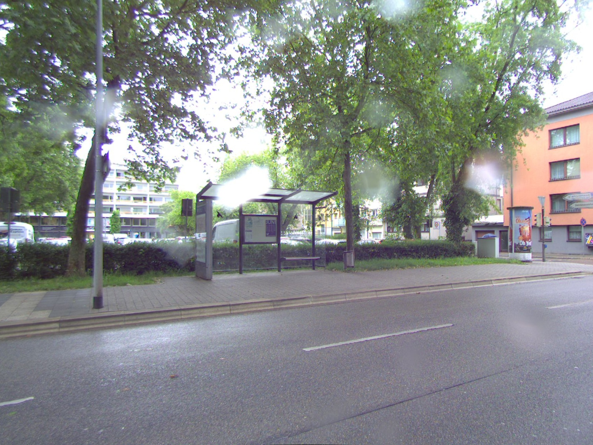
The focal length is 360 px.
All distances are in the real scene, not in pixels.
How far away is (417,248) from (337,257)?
16.8 ft

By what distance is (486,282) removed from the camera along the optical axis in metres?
11.7

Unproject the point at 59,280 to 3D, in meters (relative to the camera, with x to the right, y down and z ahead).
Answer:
(-6.18, 1.46, 9.75)

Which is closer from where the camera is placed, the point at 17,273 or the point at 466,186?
the point at 17,273

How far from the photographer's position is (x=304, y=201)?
14255 mm

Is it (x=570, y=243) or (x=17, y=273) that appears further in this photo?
(x=570, y=243)

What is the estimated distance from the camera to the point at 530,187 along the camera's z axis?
108 ft

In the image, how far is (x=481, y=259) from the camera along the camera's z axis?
17348 mm

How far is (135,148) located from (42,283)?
7.71 metres

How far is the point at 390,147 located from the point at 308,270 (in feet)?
27.5

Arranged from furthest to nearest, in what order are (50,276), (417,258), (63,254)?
1. (417,258)
2. (63,254)
3. (50,276)

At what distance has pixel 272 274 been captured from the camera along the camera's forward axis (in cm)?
1173

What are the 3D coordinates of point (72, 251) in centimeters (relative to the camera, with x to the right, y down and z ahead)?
(-661, 83, 1104)

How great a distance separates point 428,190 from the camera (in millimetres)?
28512

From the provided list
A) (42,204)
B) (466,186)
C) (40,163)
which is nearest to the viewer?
(466,186)

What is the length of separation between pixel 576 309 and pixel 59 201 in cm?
6441

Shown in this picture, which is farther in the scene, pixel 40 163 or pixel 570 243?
pixel 40 163

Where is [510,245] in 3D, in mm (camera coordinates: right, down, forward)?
(13041, 1337, 21728)

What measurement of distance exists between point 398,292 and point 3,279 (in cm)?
1099

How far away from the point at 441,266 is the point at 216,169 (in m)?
37.3

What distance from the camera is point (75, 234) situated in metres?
11.1

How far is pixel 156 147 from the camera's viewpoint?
1622cm

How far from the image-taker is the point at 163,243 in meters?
13.5
